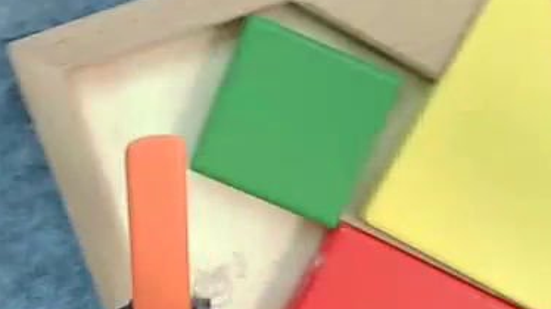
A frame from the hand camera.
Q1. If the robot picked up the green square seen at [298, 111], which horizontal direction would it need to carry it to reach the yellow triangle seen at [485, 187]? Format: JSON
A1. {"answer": "right"}

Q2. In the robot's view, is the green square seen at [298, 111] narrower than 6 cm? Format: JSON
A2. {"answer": true}

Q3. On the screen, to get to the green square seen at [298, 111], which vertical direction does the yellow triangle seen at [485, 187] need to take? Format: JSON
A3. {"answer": "up"}

